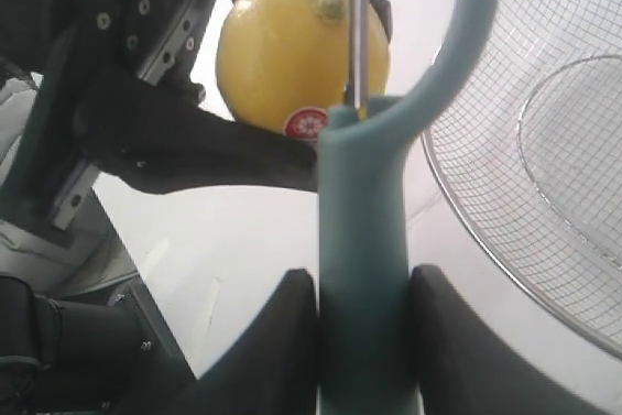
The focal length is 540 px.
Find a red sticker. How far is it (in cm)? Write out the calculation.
Location: (304, 124)
Edges: (302, 140), (308, 107)
Span in the image = √((308 − 302)² + (140 − 107)²) = 34 px
Actual span ≈ 1.0 cm
Distance from the camera = focal length × actual span / span in the image = 540 × 1.0 / 34 = 15.9 cm
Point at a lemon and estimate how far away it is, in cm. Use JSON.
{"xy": [282, 46], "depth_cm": 15.4}
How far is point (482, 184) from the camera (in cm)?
39.8
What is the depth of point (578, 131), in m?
0.374
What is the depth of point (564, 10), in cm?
40.5
